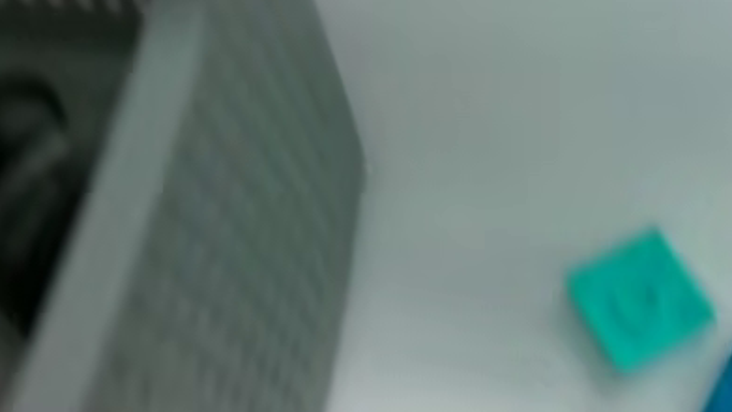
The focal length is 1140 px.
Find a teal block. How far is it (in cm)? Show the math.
Pixel: (639, 304)
Edge pixels: (609, 252), (668, 347)
Apparent size = √((668 − 609)² + (347 − 252)²) = 112 px
Actual size ≈ 3.2 cm
Depth = focal length × actual size / apparent size = 1140 × 3.2 / 112 = 32.6 cm
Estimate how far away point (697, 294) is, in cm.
31.4
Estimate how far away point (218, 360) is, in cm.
22.7
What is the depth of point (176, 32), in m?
0.194
